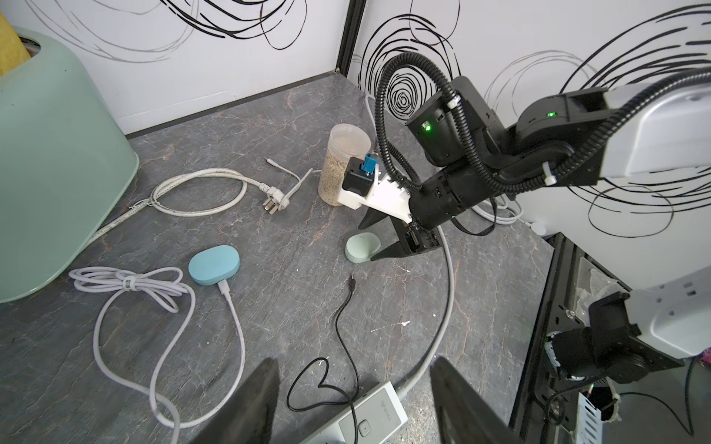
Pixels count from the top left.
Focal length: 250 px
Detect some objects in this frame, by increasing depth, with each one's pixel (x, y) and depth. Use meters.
white power strip: [380, 413]; 0.285 m
white power cord: [163, 284]; 0.287 m
blue earbud case: [210, 266]; 0.320 m
white power cord: [402, 392]; 0.322 m
clear plastic jar: [346, 141]; 0.377 m
white power cord: [276, 200]; 0.405 m
white power cord: [508, 205]; 0.610 m

